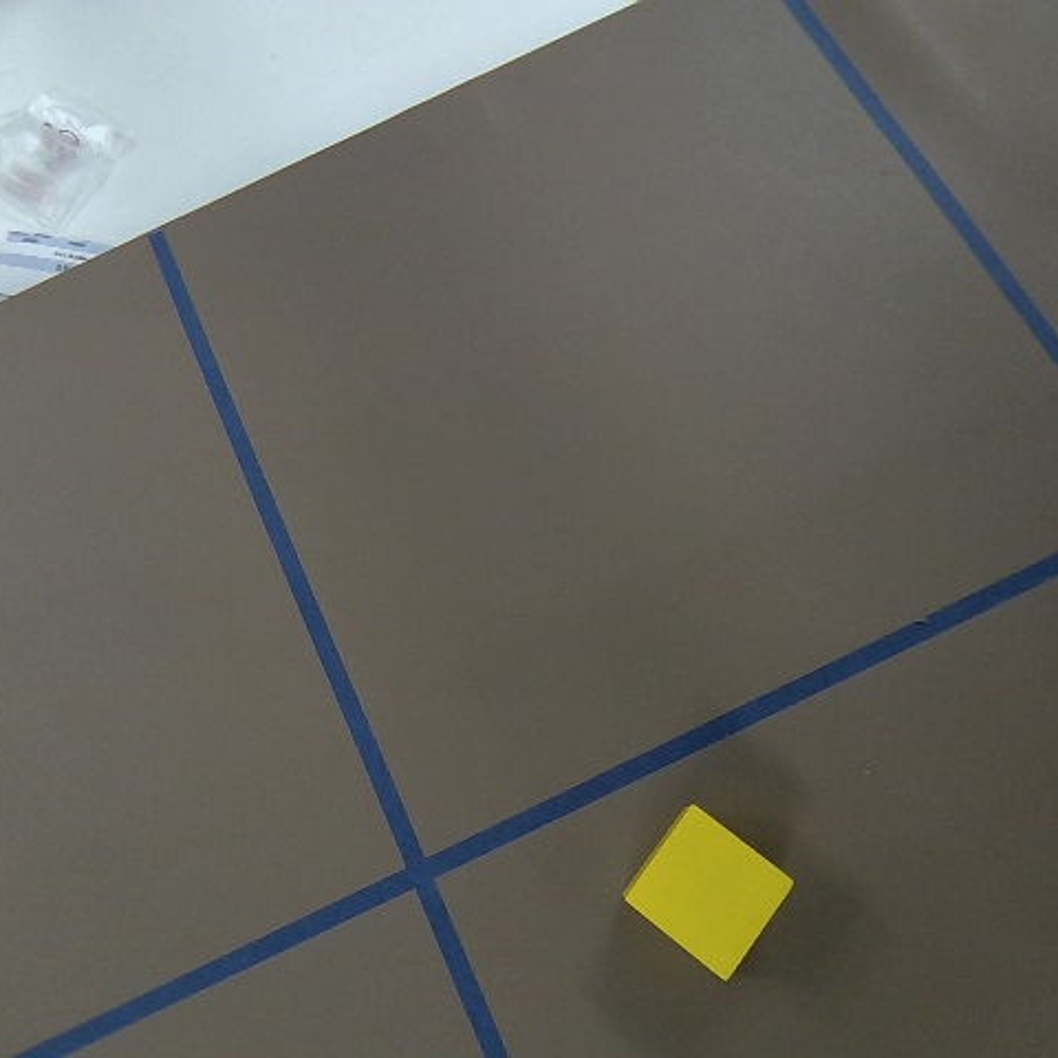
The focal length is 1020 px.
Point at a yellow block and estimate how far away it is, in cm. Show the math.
Location: (708, 891)
Edge pixels: (674, 937), (744, 843)
Apparent size = √((744 − 674)² + (937 − 843)²) = 117 px
Physical size ≈ 4.8 cm
Depth = focal length × physical size / apparent size = 1020 × 4.8 / 117 = 41.8 cm
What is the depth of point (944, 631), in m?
0.490
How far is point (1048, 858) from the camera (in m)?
0.456
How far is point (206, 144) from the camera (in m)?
0.751
